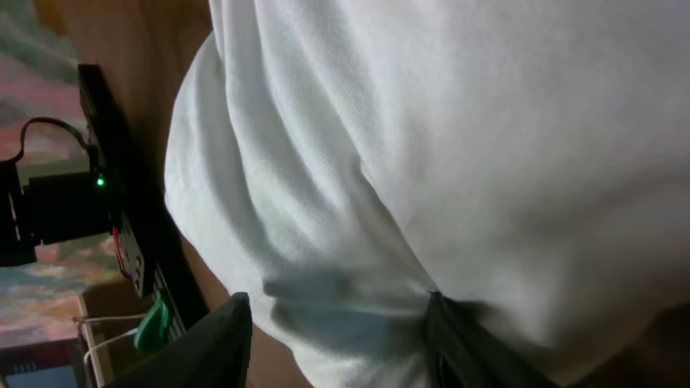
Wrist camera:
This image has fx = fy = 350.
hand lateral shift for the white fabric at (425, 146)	right by 21 millimetres
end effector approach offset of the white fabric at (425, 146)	12 millimetres
